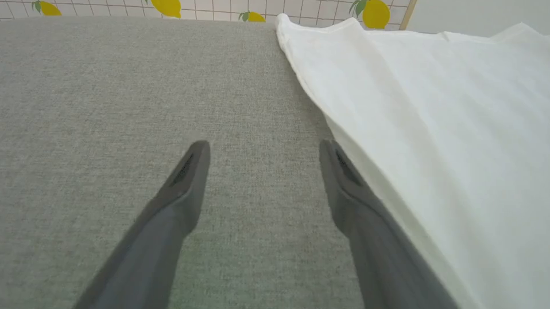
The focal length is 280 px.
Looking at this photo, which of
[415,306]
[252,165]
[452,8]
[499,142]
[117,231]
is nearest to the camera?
[415,306]

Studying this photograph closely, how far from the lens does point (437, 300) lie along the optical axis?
5.9cm

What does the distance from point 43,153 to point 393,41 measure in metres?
0.305

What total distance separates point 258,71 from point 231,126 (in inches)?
2.73

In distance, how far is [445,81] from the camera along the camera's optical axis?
228mm

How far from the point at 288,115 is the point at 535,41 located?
0.307 metres

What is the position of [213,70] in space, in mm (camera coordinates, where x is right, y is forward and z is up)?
(-49, 218, 68)

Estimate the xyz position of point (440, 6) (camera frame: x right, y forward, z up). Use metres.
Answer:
(0.558, 0.933, 0.500)

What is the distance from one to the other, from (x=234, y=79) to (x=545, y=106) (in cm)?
23.6

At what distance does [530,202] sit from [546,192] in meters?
0.016

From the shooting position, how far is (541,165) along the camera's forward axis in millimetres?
172

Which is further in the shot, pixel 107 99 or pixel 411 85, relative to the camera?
pixel 411 85

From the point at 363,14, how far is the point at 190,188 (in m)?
0.836

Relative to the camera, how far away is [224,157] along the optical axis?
0.157 meters

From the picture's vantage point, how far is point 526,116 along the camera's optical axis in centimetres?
20.4

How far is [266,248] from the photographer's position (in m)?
0.127

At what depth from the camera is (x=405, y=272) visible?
6.5 cm

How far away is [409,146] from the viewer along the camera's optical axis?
172 mm

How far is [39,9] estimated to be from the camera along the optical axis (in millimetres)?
712

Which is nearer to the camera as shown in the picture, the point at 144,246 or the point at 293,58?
the point at 144,246

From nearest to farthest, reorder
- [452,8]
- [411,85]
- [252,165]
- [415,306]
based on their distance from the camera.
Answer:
1. [415,306]
2. [252,165]
3. [411,85]
4. [452,8]

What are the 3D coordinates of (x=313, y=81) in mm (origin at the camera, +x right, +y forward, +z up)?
(28, 205, 54)
